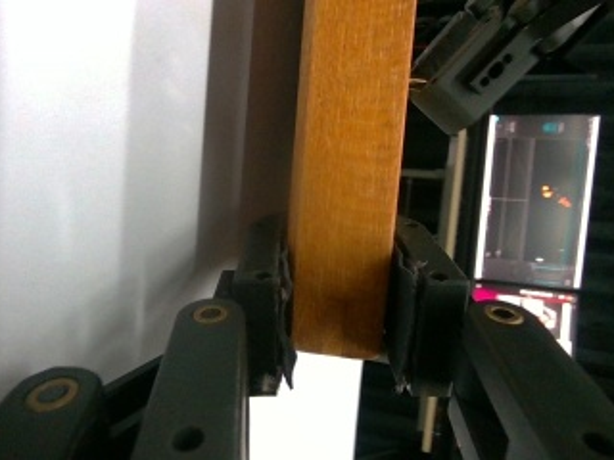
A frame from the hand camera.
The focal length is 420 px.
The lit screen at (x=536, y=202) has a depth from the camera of 172.0 cm.
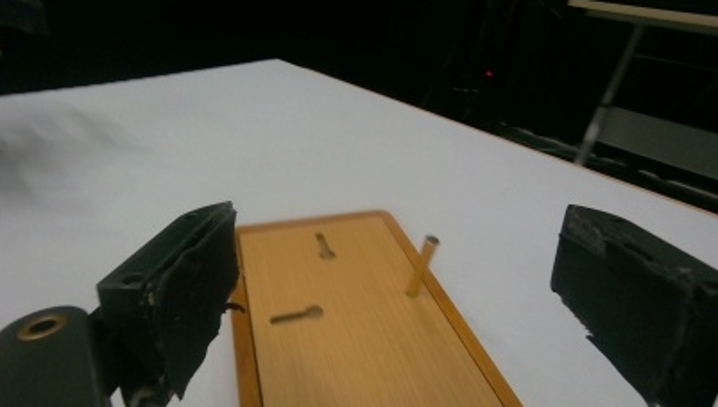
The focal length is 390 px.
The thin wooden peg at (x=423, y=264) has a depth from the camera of 21.4 cm.
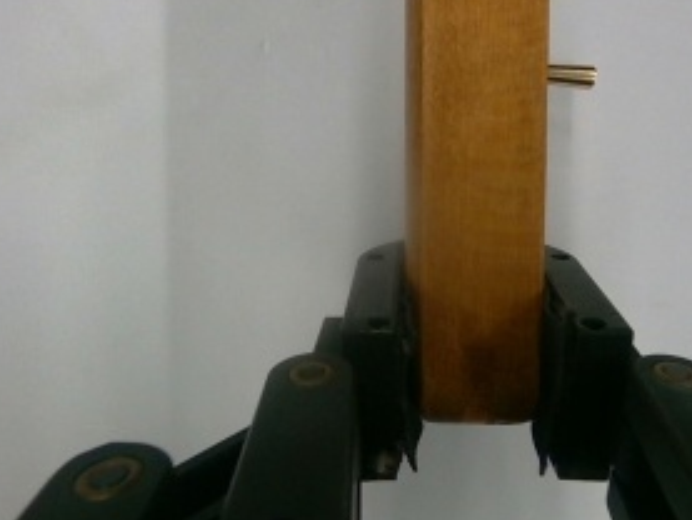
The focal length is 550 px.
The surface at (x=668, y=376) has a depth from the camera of 6.7 cm.
